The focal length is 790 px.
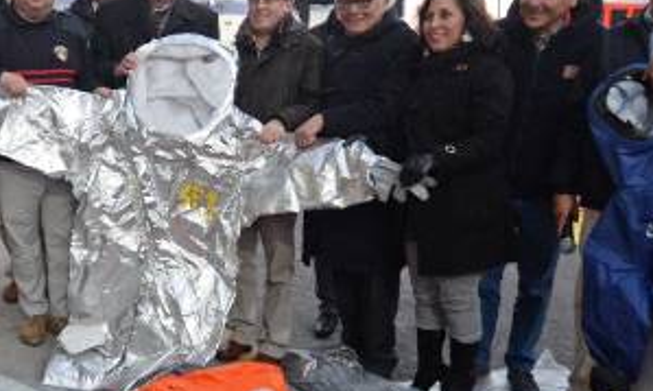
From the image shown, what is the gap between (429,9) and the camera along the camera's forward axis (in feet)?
10.0

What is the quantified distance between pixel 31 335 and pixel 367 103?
1.92 m

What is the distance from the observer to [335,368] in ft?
10.8

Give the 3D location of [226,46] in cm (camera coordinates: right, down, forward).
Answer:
(-43, -62, 336)

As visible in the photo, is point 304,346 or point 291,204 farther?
point 304,346

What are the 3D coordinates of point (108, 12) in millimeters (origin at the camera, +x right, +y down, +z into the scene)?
(-1066, -899, 3807)

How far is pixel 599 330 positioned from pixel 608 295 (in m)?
0.12

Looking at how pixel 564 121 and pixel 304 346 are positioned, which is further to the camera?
pixel 304 346

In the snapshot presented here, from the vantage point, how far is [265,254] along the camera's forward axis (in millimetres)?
3607

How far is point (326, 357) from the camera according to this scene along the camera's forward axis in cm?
343

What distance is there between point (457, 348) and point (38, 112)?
1991 millimetres

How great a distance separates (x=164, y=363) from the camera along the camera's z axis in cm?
325

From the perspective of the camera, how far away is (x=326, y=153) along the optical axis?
3.22 meters

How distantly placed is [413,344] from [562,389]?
0.72m

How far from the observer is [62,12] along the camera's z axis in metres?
3.68

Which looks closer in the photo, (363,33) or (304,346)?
(363,33)

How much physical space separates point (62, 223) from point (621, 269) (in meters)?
2.35

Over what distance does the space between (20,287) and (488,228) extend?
7.03 ft

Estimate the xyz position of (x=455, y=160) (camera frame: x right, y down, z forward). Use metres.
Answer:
(0.44, -0.12, 2.95)

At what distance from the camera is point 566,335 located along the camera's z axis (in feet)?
14.3

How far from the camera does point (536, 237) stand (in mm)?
3434
